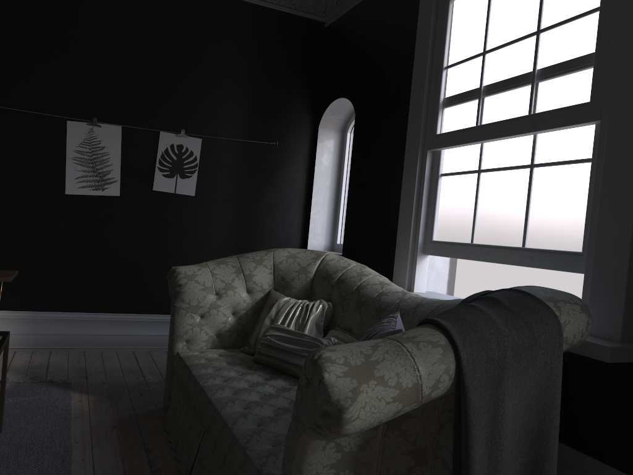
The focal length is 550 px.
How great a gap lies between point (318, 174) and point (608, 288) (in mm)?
3800

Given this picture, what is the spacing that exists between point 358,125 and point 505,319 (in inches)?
145

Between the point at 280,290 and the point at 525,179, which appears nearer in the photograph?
the point at 525,179

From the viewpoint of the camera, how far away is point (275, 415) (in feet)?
8.02

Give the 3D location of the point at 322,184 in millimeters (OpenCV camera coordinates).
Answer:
(63, -685, 5886)

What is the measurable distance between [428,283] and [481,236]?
2.53 ft

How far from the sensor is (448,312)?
1654 millimetres

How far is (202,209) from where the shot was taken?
216 inches

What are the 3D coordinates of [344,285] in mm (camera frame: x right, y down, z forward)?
(178, 239, 3541)

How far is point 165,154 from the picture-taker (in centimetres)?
528

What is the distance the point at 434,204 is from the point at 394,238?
24.1 inches

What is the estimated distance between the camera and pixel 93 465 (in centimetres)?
274

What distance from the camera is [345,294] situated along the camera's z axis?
11.4 feet

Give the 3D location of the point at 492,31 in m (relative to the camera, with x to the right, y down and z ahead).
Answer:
(1.06, -1.31, 3.30)

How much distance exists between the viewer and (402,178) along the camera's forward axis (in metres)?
4.00

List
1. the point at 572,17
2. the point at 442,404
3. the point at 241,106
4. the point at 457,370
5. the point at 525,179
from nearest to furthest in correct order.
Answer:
1. the point at 457,370
2. the point at 442,404
3. the point at 572,17
4. the point at 525,179
5. the point at 241,106

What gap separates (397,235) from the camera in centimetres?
401

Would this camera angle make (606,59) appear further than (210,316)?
No

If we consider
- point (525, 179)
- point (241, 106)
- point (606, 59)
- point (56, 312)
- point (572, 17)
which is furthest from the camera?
point (241, 106)

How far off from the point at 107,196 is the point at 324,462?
13.8 ft

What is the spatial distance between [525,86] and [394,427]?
2205 millimetres

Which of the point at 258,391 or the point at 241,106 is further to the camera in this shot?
the point at 241,106

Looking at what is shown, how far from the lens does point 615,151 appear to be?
2428 millimetres
